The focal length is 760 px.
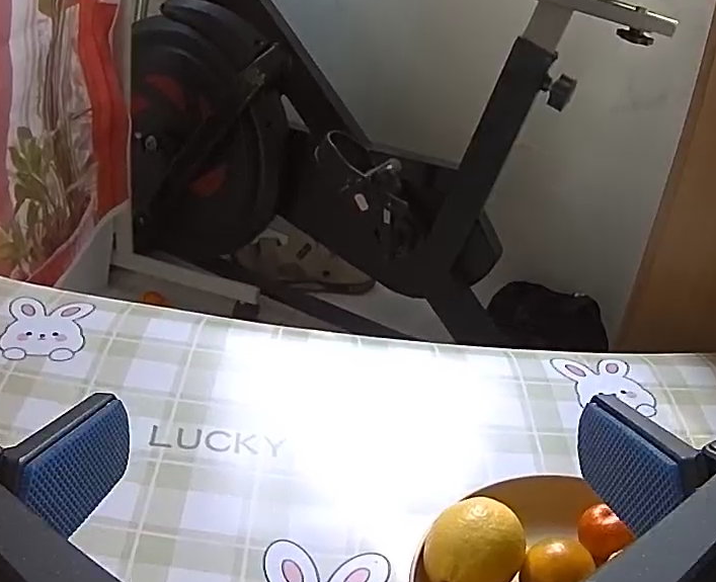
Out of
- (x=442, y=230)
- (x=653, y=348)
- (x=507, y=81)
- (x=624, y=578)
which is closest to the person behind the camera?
(x=624, y=578)

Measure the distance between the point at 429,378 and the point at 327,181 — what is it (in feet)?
2.423

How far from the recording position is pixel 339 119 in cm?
119.5

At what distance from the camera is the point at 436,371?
59.6cm

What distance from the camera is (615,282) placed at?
1.505 meters

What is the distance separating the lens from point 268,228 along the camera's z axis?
1469 millimetres

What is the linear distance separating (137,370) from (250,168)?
0.809 meters

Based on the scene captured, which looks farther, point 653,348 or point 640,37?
point 640,37

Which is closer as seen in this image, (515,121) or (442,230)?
(515,121)

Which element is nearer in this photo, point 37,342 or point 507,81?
point 37,342

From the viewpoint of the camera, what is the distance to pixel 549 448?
53.2cm

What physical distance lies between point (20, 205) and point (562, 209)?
3.418 feet

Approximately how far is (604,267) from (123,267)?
96.6cm

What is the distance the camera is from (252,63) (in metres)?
1.207

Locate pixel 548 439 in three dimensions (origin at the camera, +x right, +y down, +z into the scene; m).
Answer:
(0.140, 0.111, 0.542)

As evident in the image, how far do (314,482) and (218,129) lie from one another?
36.12 inches

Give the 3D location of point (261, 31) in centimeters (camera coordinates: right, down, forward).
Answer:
(-16.1, -43.0, 120.6)

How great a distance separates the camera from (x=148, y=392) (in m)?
0.533

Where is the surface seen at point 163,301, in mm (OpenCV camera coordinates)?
(-379, 23, 1451)

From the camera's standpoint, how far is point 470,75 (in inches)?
55.45

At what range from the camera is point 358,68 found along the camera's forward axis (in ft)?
4.846

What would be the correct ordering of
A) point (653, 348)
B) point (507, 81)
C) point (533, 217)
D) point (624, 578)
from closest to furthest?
point (624, 578)
point (653, 348)
point (507, 81)
point (533, 217)

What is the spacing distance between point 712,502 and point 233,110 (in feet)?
4.054
